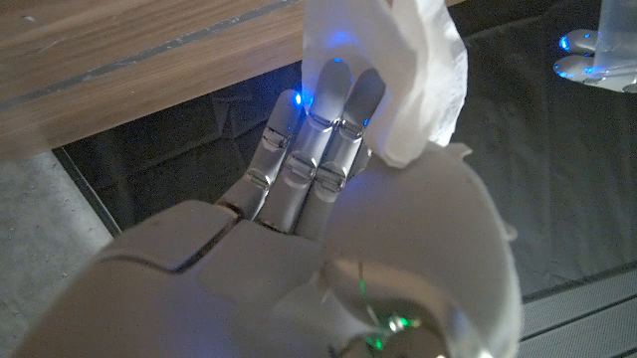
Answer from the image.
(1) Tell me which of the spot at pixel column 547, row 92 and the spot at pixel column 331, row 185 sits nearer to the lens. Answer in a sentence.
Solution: Between the spot at pixel column 547, row 92 and the spot at pixel column 331, row 185, the lens is nearest to the spot at pixel column 331, row 185.
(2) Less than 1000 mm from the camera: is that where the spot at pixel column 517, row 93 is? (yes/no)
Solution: yes
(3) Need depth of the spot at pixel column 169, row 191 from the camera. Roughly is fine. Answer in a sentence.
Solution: The spot at pixel column 169, row 191 has a depth from the camera of 571 mm.
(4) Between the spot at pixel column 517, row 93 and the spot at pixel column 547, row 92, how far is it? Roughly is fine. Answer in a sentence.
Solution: The distance from the spot at pixel column 547, row 92 to the spot at pixel column 517, row 93 is 81 mm.
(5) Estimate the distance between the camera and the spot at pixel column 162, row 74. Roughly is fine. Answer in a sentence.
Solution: Measured from the camera, the spot at pixel column 162, row 74 is 318 mm away.
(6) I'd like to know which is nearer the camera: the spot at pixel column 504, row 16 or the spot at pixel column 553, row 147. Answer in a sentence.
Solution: In the comparison between the spot at pixel column 504, row 16 and the spot at pixel column 553, row 147, the closer to the camera is the spot at pixel column 504, row 16.
